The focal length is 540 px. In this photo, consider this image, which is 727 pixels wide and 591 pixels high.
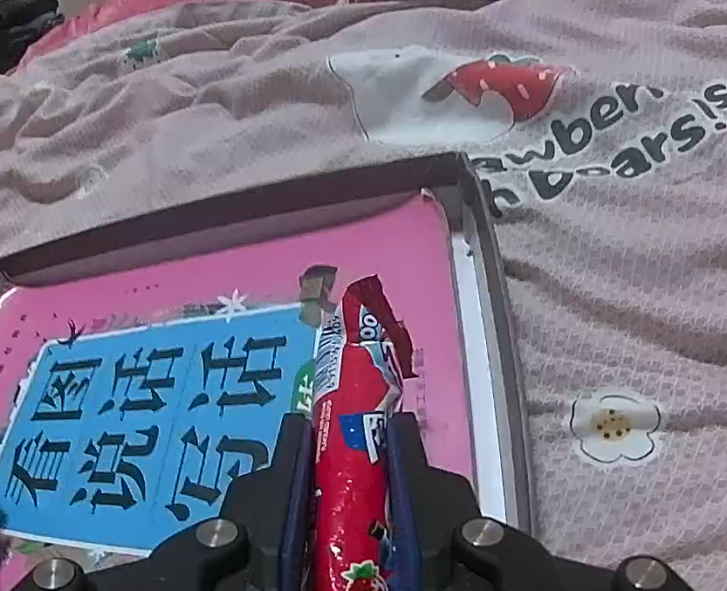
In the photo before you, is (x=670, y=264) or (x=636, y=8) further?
(x=636, y=8)

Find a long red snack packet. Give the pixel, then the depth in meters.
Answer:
(354,493), 0.098 meters

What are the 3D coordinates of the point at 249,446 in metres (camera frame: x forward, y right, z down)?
(0.189, -0.042, 0.055)

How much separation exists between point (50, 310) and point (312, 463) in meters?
0.25

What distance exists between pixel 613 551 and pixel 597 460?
3.1cm

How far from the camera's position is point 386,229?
24.8cm

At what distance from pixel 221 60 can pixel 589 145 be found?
364 millimetres

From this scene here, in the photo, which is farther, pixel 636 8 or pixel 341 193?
pixel 636 8

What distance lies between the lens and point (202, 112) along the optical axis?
1.252 ft

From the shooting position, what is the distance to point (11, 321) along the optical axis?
283 millimetres

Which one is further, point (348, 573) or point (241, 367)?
point (241, 367)

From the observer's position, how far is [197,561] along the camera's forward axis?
0.07 metres

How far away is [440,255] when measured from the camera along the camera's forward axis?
0.23m

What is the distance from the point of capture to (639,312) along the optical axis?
17.5 cm

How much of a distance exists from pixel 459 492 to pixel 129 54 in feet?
1.83

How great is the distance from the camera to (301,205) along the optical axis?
0.856 feet

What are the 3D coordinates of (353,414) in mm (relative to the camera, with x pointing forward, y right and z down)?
(115, -2, 26)

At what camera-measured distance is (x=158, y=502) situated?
0.18 m
